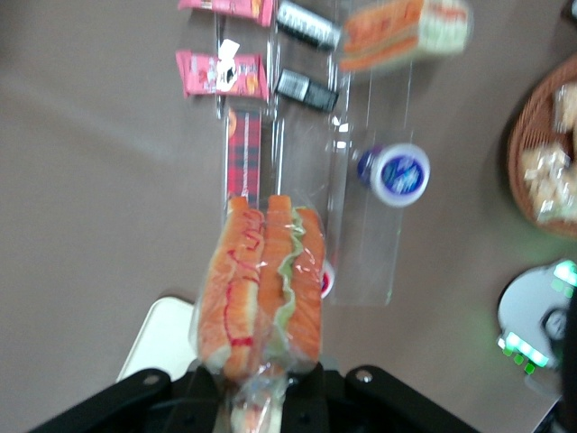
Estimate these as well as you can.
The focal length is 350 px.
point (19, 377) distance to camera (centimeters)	62.2
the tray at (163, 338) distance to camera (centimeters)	61.8
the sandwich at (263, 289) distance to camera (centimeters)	13.1
